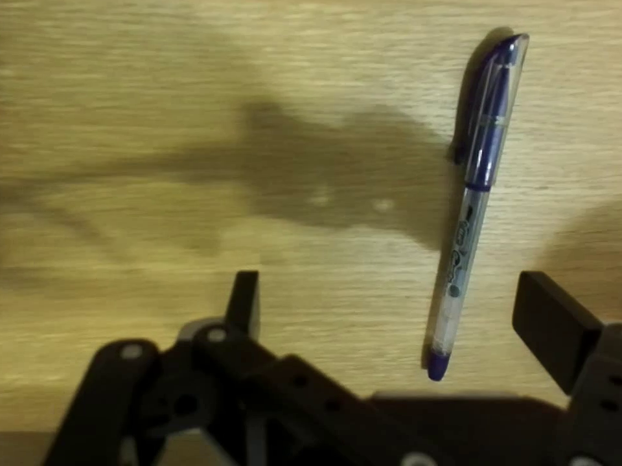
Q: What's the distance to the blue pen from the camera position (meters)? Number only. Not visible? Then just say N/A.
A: 0.174
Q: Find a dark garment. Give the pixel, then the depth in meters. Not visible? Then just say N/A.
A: N/A
